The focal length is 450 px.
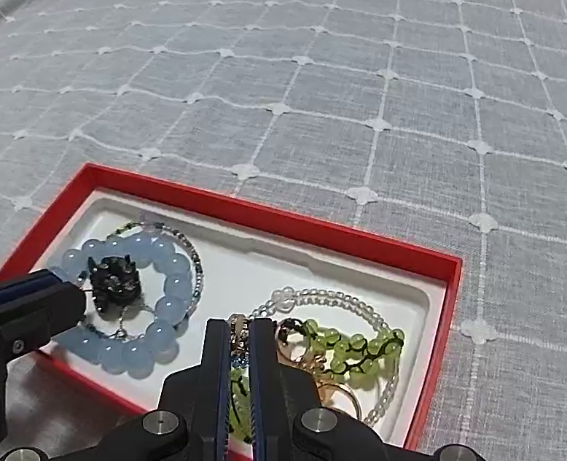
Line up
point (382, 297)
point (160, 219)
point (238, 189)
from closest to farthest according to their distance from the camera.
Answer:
point (382, 297) → point (160, 219) → point (238, 189)

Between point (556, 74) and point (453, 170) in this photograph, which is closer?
point (453, 170)

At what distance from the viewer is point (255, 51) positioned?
0.381 meters

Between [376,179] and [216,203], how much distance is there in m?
0.117

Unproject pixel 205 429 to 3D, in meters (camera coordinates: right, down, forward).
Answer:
(-0.014, 0.038, 0.078)

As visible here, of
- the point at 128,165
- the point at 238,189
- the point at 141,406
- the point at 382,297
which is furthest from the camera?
the point at 128,165

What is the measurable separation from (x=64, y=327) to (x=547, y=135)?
0.331 meters

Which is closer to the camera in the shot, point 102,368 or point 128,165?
point 102,368

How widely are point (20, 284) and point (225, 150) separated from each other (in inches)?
6.89

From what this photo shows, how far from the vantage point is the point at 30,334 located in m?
0.130

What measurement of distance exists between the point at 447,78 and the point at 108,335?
0.321 metres

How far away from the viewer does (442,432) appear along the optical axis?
167mm

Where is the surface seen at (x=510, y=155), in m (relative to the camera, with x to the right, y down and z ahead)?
(0.157, -0.050, 0.277)

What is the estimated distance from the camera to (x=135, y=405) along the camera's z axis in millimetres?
131

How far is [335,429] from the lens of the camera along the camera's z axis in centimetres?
7.7

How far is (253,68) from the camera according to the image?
14.18 inches

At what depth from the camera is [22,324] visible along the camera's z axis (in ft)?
0.425

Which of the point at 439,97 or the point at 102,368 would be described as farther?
the point at 439,97

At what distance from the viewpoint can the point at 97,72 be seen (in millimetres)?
389

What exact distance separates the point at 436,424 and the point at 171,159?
0.226 m

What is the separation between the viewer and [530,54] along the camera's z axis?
0.374 m

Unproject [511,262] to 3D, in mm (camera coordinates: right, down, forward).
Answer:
(125, 18, 220)

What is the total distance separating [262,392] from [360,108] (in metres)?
0.264
